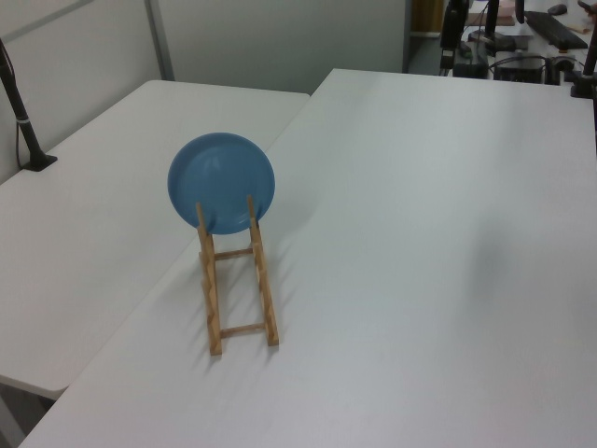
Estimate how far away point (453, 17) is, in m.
0.913
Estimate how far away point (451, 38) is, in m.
1.046
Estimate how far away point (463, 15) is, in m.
0.950
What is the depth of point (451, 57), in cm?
96.7
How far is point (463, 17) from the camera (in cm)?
95.0
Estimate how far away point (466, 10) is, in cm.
94.9
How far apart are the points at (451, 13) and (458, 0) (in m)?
0.031
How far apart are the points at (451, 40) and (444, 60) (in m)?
0.100
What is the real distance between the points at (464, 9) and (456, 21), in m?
0.053
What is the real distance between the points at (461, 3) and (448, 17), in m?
0.037
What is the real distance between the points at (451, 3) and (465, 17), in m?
0.037
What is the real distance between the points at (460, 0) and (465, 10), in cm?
3.1
